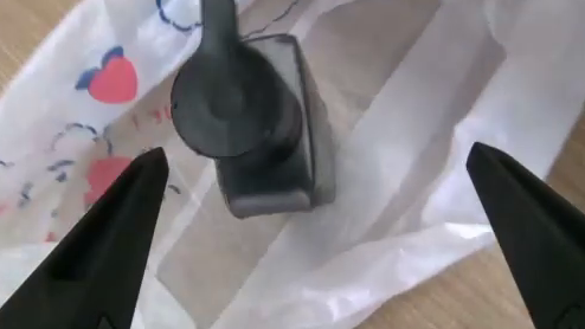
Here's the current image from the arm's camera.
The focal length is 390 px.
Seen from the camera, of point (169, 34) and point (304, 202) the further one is point (169, 34).
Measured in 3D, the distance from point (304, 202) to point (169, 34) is 13.1 centimeters.
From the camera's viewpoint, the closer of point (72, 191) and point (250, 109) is point (250, 109).
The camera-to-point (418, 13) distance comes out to 21.5 centimeters.
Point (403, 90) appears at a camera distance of 21.4 centimeters.
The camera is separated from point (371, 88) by 22.0 centimeters.
